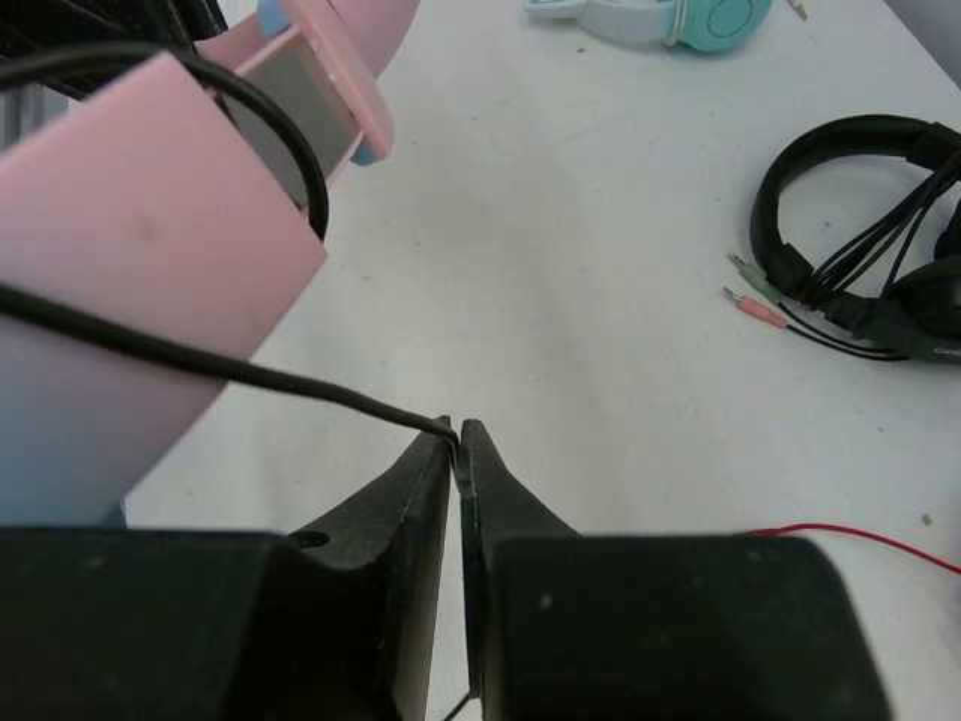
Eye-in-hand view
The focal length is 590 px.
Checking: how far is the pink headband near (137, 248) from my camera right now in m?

0.056

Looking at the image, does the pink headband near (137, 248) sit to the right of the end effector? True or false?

False

